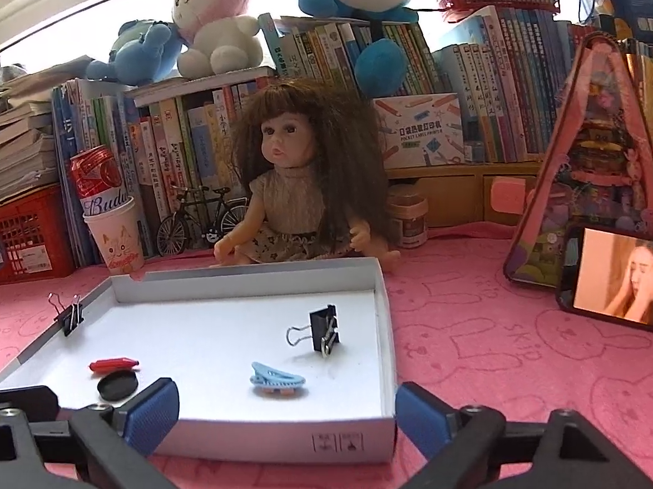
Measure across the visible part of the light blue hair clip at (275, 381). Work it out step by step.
Physical size ≈ 3.2 cm
Opposite edges: (254, 374), (298, 389)
Apparent size = sqrt((298 - 254)^2 + (389 - 374)^2) = 46 px
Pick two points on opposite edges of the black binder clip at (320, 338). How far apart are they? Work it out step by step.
Physical size ≈ 2.8 cm
Opposite edges: (309, 322), (330, 352)
Apparent size = sqrt((330 - 309)^2 + (352 - 322)^2) = 37 px
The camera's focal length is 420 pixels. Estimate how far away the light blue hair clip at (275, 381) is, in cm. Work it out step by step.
Distance = focal length * physical size / apparent size = 420 * 3.2 / 46 = 29.2 cm
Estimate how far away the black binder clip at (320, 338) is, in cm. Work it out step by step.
Distance = focal length * physical size / apparent size = 420 * 2.8 / 37 = 31.8 cm
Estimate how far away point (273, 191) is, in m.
0.486
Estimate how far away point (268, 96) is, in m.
0.423
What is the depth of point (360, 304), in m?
0.383
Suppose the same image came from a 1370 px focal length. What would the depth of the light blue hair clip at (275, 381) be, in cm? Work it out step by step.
Distance = focal length * physical size / apparent size = 1370 * 3.2 / 46 = 95.3 cm
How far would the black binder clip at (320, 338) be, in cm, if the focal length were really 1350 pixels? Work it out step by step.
Distance = focal length * physical size / apparent size = 1350 * 2.8 / 37 = 102.2 cm
